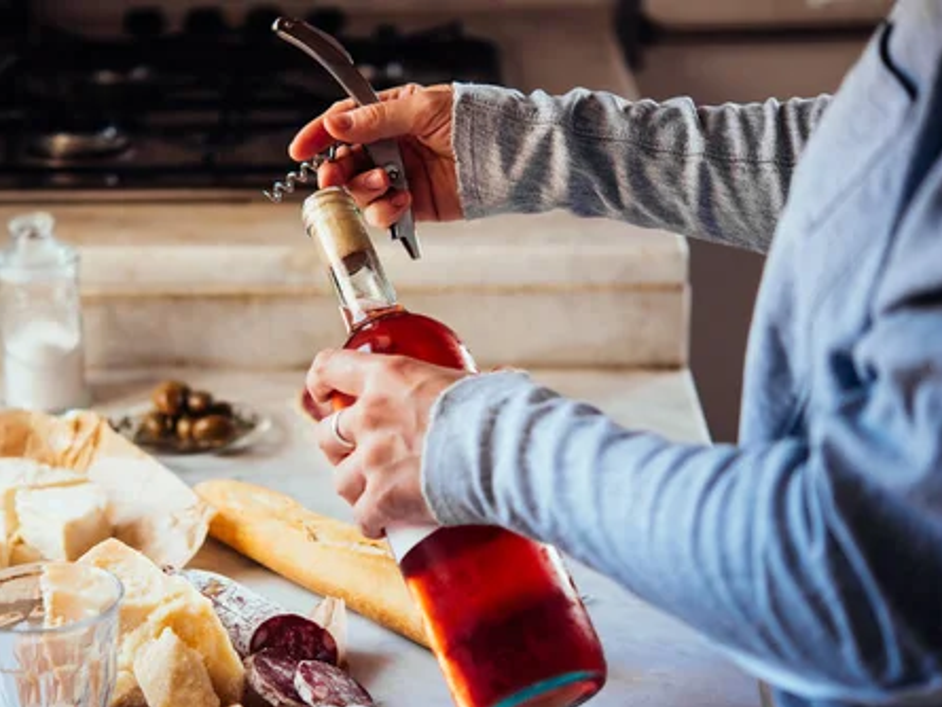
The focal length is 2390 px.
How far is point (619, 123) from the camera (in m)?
1.242
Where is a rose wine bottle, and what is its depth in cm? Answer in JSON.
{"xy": [464, 570], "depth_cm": 109.6}
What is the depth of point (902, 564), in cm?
92.7
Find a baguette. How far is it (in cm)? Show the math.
Position in the image: (314, 553)
Endpoints: (197, 485), (422, 617)
Apparent span = sqrt((422 - 197)**2 + (617 - 485)**2) = 261 px
Real span ~ 14.5 cm
Depth = focal length * real span / apparent span = 2390 * 14.5 / 261 = 132.8 cm
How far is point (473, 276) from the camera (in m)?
1.648
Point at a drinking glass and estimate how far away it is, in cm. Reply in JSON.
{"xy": [43, 667], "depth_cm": 114.7}
